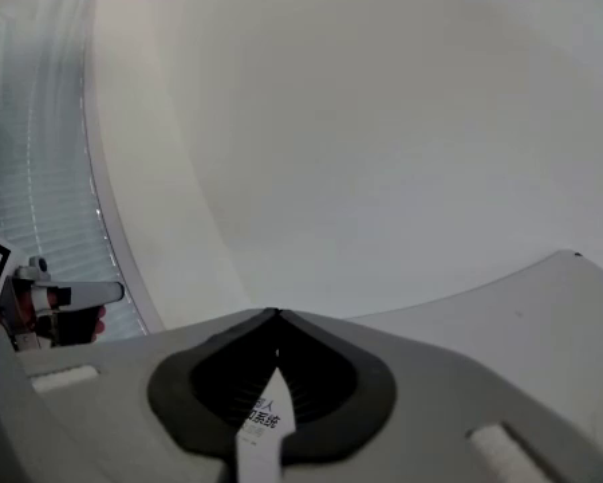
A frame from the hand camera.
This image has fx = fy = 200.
From the surface at [418, 267] to the surface at [300, 275] it is 25.8 centimetres.
The distance from the camera to the surface at [115, 216] is 43.0 centimetres.
When the surface at [300, 275] and the surface at [418, 267] are compared by distance to the camera, the closer is the surface at [418, 267].
Checking the surface at [150, 274] against the surface at [433, 62], the one with less depth is the surface at [433, 62].
From where the picture was taken, the surface at [181, 252] is about 55.9 centimetres away.
The z-distance from the camera to the surface at [432, 215] is 34.0 centimetres.
Taking depth into account, the surface at [433, 62] and the surface at [150, 274] are 80.7 centimetres apart.
